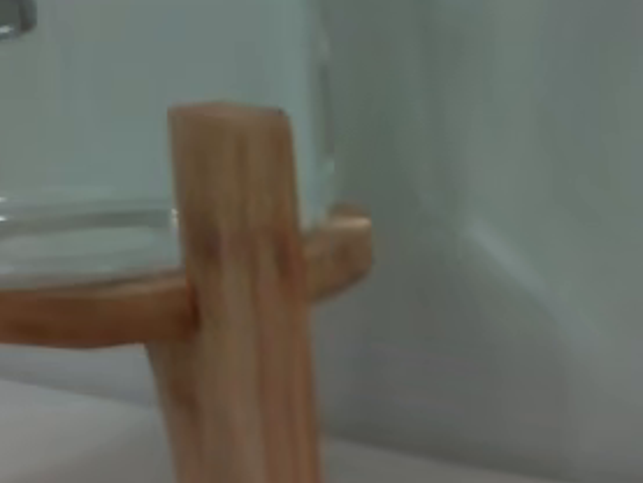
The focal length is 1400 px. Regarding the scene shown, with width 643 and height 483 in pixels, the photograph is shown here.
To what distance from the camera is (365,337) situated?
51.6 centimetres

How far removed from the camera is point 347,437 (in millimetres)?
531

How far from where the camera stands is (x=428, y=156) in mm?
484

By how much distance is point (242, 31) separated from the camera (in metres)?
0.337

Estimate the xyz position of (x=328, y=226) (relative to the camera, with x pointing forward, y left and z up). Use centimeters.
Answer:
(36.9, -0.2, 0.4)

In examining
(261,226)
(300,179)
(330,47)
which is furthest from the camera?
(330,47)

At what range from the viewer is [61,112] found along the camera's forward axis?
32.5 cm

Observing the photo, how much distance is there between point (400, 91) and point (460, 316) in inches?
3.20

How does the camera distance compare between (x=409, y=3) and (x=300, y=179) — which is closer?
(x=300, y=179)

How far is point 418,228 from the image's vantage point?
0.493 m

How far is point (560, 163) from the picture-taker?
0.455m

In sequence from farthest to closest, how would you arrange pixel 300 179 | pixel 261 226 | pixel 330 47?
pixel 330 47, pixel 300 179, pixel 261 226

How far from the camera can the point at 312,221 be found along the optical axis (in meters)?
0.359

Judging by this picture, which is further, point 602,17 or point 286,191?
point 602,17

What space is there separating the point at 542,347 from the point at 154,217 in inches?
7.30

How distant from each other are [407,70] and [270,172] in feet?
0.620

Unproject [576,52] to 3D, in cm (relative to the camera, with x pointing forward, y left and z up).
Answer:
(44.3, -8.1, 6.0)

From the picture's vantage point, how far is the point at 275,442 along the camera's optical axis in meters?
0.317

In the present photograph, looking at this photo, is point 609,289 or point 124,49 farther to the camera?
point 609,289

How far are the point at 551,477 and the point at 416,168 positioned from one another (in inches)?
4.51

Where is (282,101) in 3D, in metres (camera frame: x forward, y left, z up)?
(0.346, 0.010, 0.035)

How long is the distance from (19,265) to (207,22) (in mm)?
72
